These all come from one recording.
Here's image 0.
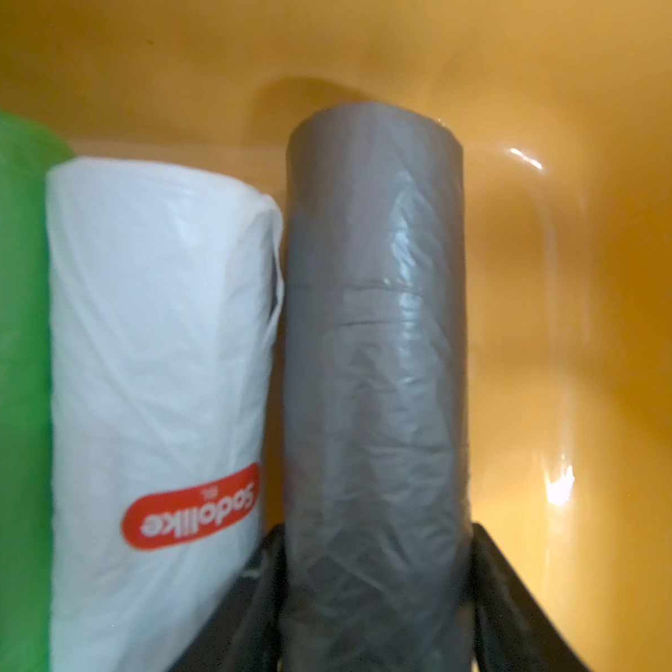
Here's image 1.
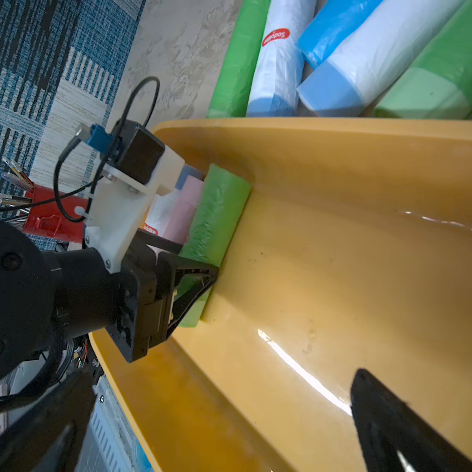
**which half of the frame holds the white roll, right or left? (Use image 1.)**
right

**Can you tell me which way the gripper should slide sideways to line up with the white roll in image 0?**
left

